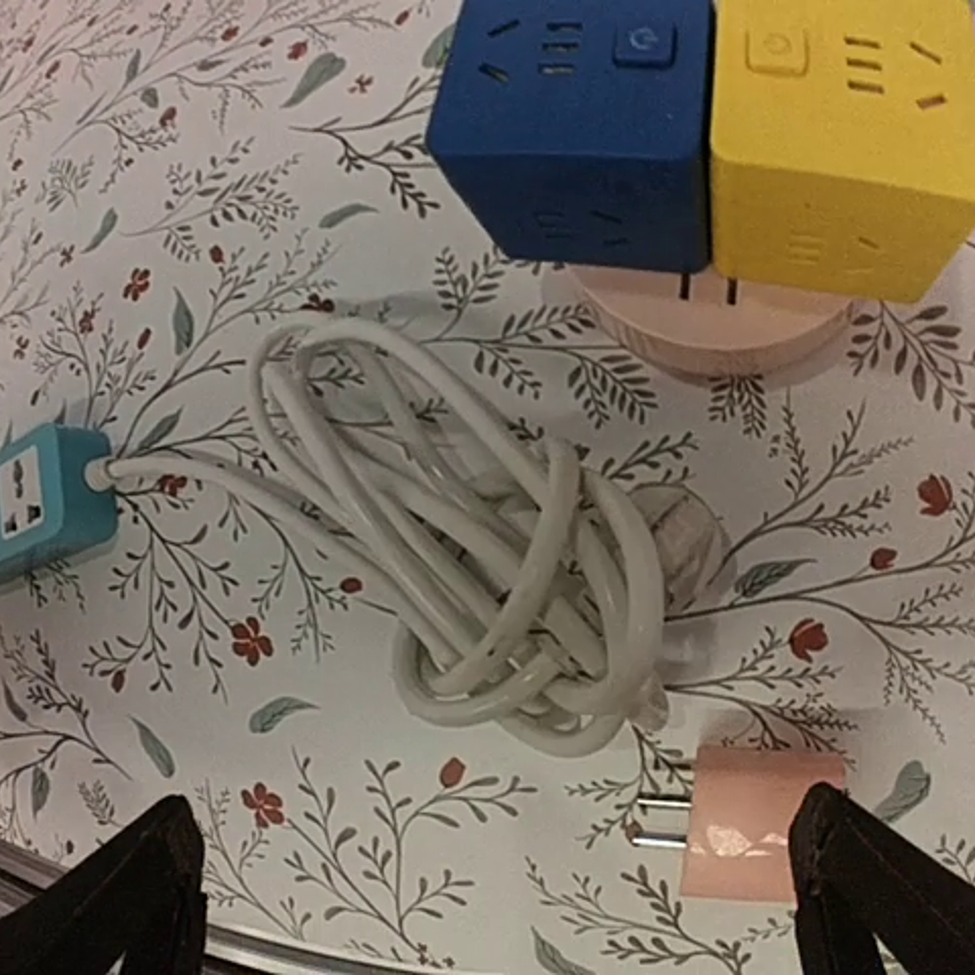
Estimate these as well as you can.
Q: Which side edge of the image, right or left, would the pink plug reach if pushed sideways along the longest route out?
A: Left
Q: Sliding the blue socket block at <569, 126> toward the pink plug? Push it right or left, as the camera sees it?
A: Right
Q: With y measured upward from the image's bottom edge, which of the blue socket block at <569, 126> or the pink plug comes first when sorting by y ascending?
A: The pink plug
